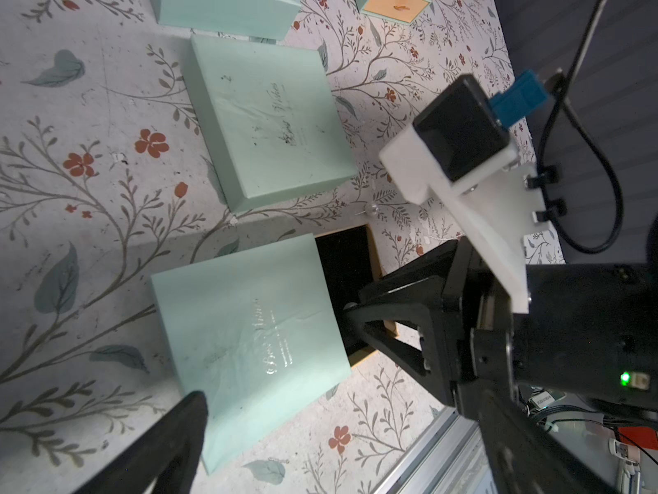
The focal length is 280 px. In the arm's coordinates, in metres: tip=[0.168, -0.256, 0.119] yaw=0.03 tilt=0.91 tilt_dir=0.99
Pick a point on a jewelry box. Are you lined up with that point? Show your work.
Jewelry box: pixel (246, 342)
Where the gripper would land if lowered straight down: (269, 375)
Offset right in the picture ≈ -0.013 m
Offset up in the picture ≈ 0.016 m
Picture right, in the arm's axes = (cos(yaw), sin(yaw)) = (cos(0.03), sin(0.03)) = (1.000, 0.030)
Picture up, in the arm's axes = (-sin(yaw), cos(yaw)) = (-0.030, 1.000)
Move = offset right · picture right + offset up · picture up = -0.013 · (1.000, 0.030) + 0.016 · (-0.030, 1.000) = (-0.013, 0.016) m
New position = tip + move = (0.168, -0.256) + (-0.013, 0.016) = (0.155, -0.240) m
Length of the move = √((-0.013)² + 0.016²) = 0.021 m
Lined up (within 0.02 m)? 0.021 ≥ 0.02, so no
